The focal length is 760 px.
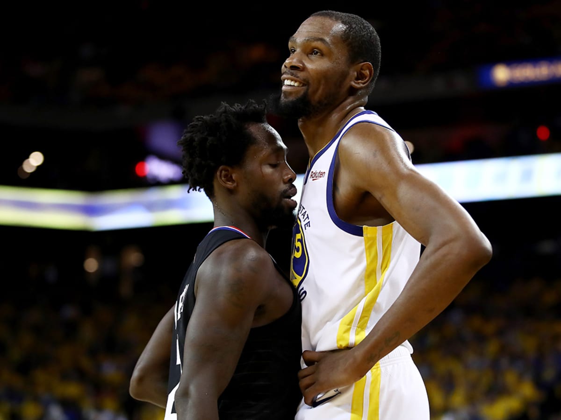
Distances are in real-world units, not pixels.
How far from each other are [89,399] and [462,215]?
10.8 m

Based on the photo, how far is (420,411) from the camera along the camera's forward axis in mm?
2645

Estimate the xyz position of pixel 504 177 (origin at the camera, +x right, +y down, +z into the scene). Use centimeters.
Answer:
(395, -58, 1334)

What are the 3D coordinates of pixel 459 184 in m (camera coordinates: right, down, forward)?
(3.20, -0.45, 13.47)

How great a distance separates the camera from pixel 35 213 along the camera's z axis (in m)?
15.9

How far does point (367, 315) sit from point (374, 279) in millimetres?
128

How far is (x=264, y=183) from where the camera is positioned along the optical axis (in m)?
2.94

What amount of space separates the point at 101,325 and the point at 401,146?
45.7ft

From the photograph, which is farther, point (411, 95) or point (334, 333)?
point (411, 95)

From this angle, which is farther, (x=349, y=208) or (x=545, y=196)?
(x=545, y=196)

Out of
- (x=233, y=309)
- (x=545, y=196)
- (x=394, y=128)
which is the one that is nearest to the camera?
(x=233, y=309)

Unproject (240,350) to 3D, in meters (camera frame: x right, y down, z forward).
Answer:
(-0.14, 0.48, 2.59)

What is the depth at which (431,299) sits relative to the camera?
2.38m

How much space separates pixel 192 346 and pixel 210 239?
46 centimetres

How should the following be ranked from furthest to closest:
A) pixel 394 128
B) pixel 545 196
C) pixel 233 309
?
pixel 394 128 → pixel 545 196 → pixel 233 309

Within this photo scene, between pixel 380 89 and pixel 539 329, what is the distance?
212 inches

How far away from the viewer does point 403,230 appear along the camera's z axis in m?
2.73

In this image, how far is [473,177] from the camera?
13406 mm

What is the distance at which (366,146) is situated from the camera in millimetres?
2584

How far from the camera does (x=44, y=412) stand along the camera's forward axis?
1154 centimetres

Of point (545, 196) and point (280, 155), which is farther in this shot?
point (545, 196)

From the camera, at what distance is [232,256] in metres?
2.67

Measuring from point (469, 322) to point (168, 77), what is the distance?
855 centimetres
